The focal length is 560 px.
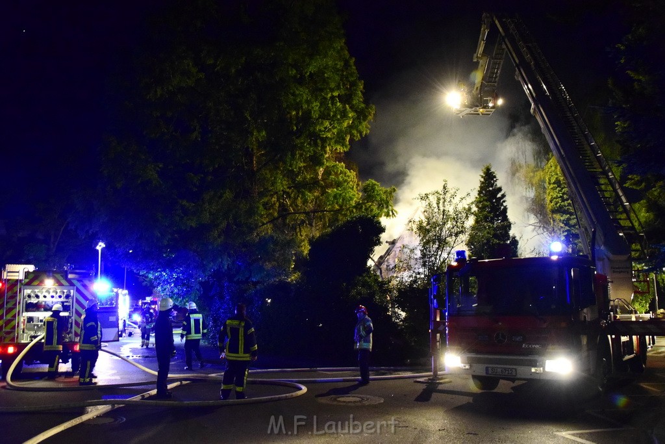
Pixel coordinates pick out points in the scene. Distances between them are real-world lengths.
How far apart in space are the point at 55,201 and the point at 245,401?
101 ft

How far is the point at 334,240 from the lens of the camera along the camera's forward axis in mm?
18109

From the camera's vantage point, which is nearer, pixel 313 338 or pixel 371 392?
pixel 371 392

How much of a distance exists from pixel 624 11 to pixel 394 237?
56.9ft

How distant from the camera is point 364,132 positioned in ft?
68.2

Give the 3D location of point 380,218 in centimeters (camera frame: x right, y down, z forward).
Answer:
(177, -14, 2069)

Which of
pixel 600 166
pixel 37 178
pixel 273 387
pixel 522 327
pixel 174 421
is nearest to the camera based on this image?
pixel 174 421

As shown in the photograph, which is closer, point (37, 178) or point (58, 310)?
point (58, 310)

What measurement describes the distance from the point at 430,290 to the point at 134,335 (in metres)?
22.7

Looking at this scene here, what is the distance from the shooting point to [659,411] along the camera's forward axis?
8.48m

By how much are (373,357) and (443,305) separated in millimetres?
6159

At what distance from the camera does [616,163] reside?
1441 cm

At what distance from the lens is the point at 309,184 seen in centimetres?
2039

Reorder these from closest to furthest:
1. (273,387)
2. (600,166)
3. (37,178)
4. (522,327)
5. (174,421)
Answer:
(174,421)
(522,327)
(273,387)
(600,166)
(37,178)

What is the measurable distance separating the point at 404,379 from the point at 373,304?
5.10m

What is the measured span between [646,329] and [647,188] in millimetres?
15884

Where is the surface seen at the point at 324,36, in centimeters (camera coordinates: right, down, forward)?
(-28, -628, 1889)

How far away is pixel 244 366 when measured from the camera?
9.15m

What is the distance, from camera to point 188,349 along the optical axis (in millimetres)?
14258

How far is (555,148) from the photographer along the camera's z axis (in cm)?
1803

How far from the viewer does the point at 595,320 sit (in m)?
10.2

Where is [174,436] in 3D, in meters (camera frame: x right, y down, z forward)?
(-1.95, 2.64, 6.87)

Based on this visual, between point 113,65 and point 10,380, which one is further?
point 113,65
